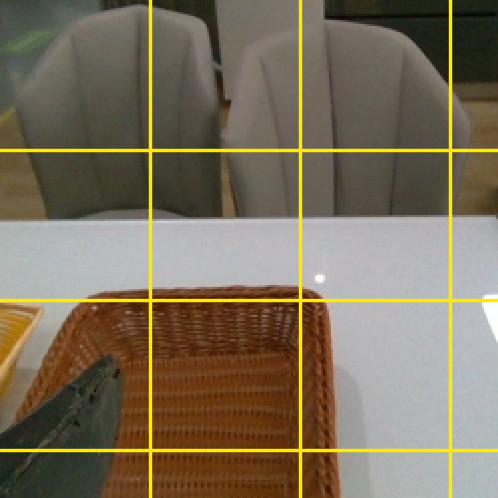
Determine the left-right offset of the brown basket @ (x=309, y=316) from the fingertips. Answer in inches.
0.3 left
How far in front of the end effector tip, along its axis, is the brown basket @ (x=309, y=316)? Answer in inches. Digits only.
13.9
